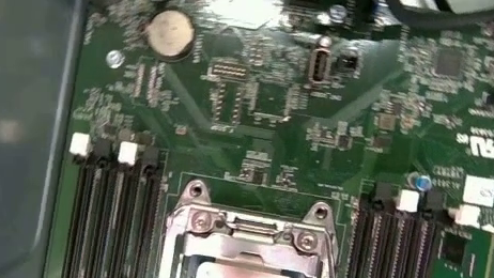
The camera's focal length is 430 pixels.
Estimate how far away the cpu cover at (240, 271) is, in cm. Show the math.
Real size ≈ 7.8 cm
Opposite edges: (159, 270), (335, 274)
Apparent size = √((335 − 159)² + (274 − 270)²) = 176 px
Depth = focal length × real size / apparent size = 430 × 7.8 / 176 = 19.1 cm
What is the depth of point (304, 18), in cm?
18.8
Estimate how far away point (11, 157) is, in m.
0.154
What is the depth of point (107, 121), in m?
0.193
